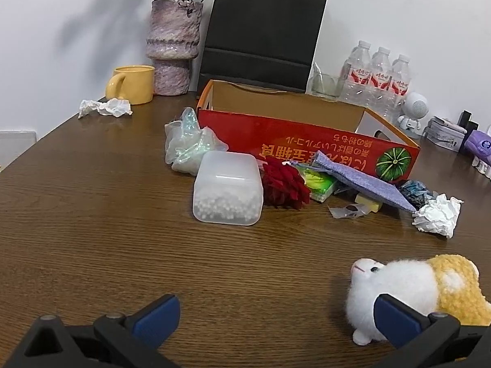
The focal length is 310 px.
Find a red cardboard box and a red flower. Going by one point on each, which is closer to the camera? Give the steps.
Red cardboard box: at (311, 143), depth ≈ 39.8 cm
Red flower: at (282, 185), depth ≈ 30.9 cm
Compare the depths: 30.9 < 39.8
Closer: red flower
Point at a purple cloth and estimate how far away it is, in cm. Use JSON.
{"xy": [363, 184], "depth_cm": 35.2}
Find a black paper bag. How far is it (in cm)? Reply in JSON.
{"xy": [265, 27], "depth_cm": 59.1}
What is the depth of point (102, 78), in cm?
69.7
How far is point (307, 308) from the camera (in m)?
0.23
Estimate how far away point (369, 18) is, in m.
0.67
